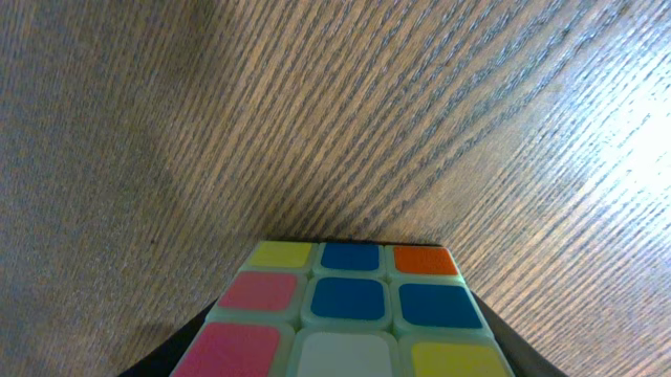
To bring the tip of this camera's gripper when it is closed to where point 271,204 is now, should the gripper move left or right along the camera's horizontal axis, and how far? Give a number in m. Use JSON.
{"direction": "left", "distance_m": 0.018}

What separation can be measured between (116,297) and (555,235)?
0.146 metres

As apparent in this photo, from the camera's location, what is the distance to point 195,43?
0.093 metres

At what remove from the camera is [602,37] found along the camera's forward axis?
0.076 metres

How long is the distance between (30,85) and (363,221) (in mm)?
111

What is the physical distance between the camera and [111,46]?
3.81 inches

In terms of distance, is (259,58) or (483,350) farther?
(259,58)

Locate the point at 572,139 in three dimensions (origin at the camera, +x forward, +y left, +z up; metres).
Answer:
(0.084, -0.060, 0.012)

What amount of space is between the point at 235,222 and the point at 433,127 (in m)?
0.065

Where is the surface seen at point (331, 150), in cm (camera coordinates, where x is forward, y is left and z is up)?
(9.5, 0.0, 1.0)

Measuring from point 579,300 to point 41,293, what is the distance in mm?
186

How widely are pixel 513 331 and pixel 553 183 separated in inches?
1.61

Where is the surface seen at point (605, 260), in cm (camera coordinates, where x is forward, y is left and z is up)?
(9.1, -7.4, -2.0)

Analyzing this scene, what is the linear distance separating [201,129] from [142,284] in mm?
63

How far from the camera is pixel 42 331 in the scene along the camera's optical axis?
136 mm

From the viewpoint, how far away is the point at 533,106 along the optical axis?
0.083 metres

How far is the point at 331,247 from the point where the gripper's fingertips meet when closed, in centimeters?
1.8

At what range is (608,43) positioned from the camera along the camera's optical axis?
3.02 inches

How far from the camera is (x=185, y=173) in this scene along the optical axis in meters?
0.105

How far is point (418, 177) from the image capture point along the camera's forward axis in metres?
0.093

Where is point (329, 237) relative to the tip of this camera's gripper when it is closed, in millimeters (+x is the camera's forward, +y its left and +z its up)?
(8, 1, 20)

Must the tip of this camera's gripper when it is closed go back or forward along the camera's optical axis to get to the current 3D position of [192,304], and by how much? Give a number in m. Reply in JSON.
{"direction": "forward", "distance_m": 0.024}

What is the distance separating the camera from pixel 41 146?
11.1cm

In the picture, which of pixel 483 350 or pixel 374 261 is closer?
pixel 483 350

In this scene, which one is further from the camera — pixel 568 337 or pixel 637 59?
pixel 568 337
